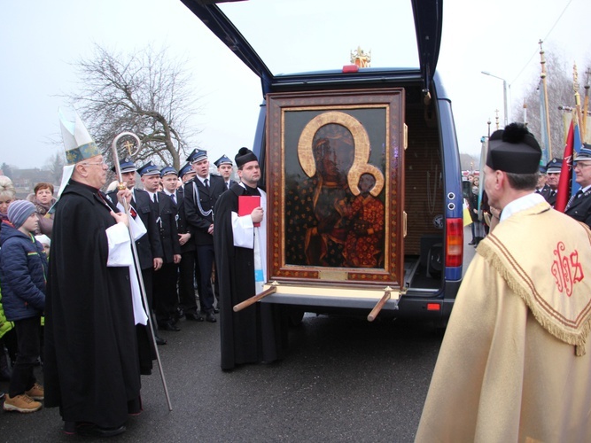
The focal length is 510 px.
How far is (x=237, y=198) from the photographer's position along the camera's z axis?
197 inches

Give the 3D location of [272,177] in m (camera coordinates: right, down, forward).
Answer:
(-0.20, -0.39, 4.54)

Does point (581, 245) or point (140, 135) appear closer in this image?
point (581, 245)

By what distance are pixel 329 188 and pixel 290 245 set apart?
24.9 inches

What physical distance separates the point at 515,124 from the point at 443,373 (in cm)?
107

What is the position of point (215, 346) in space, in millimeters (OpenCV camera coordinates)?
(-892, 1404, 5752)

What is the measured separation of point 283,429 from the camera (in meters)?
3.74

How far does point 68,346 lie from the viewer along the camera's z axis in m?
3.59

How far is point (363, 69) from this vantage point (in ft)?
16.5

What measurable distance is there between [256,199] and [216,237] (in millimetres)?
560

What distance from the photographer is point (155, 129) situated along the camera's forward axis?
48.0ft

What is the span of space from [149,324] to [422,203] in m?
4.89

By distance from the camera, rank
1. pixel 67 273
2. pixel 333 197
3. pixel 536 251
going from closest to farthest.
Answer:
pixel 536 251
pixel 67 273
pixel 333 197

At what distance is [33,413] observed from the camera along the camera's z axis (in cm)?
411

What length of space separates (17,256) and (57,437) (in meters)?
1.41

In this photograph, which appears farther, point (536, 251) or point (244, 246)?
point (244, 246)

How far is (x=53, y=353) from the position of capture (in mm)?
3665

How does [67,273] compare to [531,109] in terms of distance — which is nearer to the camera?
[67,273]

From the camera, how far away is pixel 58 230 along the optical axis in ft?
11.8

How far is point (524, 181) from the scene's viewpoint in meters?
2.05

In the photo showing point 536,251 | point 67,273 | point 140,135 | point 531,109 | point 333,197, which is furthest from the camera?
point 531,109

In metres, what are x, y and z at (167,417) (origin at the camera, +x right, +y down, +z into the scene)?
(-0.99, 1.52, 3.99)

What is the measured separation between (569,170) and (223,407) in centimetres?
441
